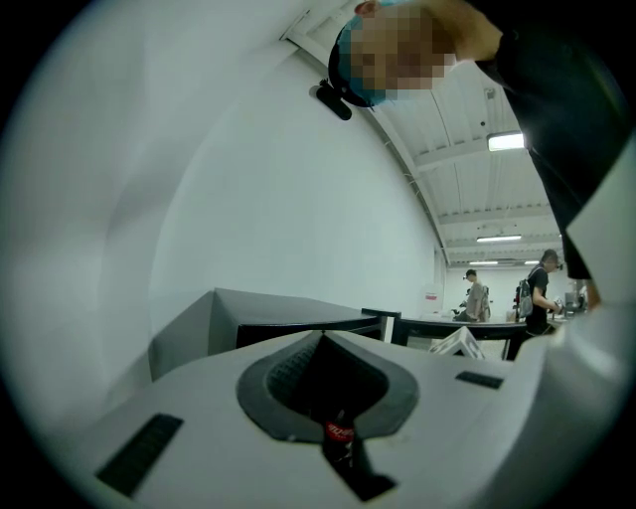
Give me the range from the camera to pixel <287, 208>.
22.6 in
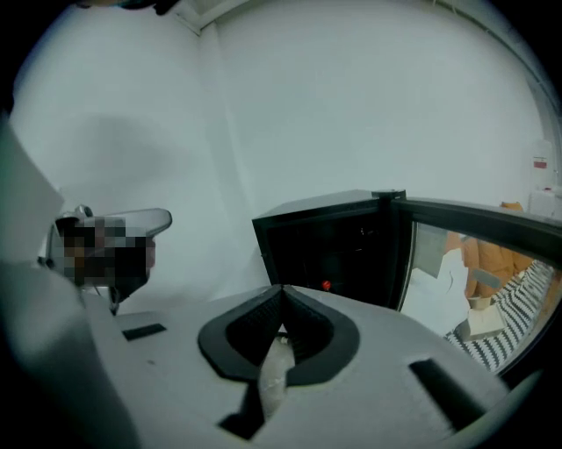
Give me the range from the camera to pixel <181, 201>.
18.3 in
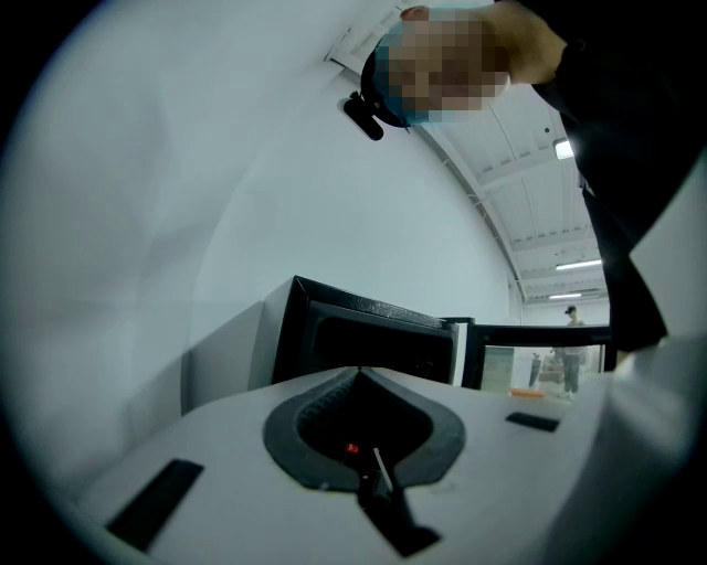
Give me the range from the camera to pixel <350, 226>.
24.5 in
